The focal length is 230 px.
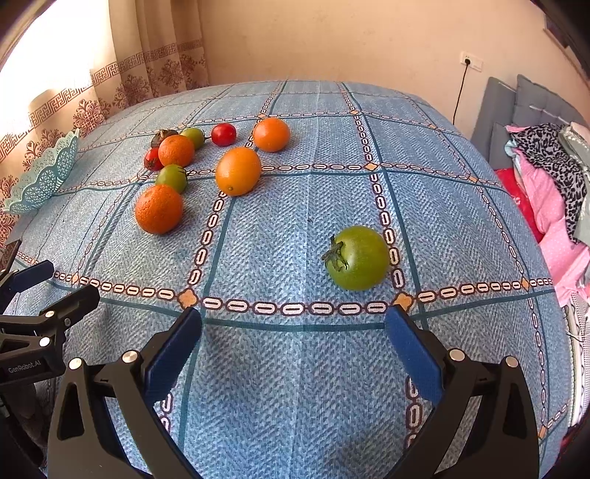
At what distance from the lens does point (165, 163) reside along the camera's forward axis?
194 mm

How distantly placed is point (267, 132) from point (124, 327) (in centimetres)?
20.3

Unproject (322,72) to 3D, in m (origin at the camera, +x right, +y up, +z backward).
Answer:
(0.160, 0.926, -0.973)

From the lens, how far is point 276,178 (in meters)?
0.19

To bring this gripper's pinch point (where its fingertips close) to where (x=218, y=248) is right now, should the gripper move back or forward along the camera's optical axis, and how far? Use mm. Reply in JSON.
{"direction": "forward", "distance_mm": 19}

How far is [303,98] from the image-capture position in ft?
1.05

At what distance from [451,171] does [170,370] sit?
28.0cm

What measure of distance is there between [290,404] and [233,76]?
55.70 inches

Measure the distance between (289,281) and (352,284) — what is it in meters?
0.04

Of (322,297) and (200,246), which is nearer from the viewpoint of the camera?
(322,297)

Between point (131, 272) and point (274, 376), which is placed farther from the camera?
point (131, 272)

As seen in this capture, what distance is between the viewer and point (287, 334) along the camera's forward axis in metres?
0.11

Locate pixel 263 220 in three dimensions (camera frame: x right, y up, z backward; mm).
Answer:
(-21, 16, -162)

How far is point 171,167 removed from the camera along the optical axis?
17.2 cm

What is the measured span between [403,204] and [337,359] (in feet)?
0.41

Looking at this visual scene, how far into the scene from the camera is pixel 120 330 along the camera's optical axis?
0.11 meters

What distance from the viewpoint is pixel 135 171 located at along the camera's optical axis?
219mm

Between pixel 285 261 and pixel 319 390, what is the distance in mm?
79

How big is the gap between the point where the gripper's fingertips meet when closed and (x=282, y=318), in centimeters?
1.3

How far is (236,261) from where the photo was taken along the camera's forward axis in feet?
0.47

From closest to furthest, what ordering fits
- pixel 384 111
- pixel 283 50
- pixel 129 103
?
1. pixel 384 111
2. pixel 129 103
3. pixel 283 50

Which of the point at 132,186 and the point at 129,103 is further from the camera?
the point at 129,103

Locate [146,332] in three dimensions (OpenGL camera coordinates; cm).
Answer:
(-8.9, -5.5, -11.0)

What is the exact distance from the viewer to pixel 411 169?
0.19 metres

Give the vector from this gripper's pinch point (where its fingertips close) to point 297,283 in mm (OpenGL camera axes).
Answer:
(2, 13, -1)

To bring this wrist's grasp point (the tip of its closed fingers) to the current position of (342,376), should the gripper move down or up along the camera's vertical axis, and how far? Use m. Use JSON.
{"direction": "down", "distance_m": 0.030}

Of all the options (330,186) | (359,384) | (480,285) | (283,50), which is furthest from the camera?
(283,50)
